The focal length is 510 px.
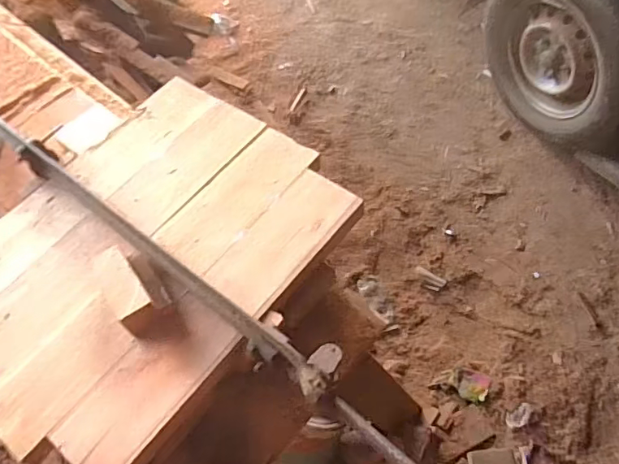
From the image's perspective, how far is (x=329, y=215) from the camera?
2.460 ft

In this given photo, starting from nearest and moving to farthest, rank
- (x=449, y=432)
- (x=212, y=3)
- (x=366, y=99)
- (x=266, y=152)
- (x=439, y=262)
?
1. (x=266, y=152)
2. (x=449, y=432)
3. (x=439, y=262)
4. (x=366, y=99)
5. (x=212, y=3)

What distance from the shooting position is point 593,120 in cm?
165.6

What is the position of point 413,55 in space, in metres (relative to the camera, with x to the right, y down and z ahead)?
(0.420, -0.713, 2.105)

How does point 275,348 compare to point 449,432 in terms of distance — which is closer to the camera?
point 275,348

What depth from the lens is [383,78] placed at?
207.0 cm

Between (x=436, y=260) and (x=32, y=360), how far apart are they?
129.3 centimetres

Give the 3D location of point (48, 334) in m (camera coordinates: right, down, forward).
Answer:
(-0.356, 0.140, 0.699)

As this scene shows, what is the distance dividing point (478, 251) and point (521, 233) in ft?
0.561

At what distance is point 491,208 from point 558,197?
231 millimetres

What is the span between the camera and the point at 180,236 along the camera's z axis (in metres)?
0.758

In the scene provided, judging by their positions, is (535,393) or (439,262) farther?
(439,262)

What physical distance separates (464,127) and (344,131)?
450mm

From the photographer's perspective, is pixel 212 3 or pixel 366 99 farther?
pixel 212 3

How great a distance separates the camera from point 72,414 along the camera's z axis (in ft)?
2.076

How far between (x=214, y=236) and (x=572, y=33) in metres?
1.353

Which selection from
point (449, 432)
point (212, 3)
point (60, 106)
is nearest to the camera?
point (60, 106)

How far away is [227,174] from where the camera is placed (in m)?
0.816

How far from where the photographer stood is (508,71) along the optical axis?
1.850m

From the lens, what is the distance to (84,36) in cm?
138.5

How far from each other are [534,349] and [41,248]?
1.367 meters

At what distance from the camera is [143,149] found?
85.6cm

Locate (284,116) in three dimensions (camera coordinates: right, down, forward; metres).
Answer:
(-0.098, -0.457, 2.059)
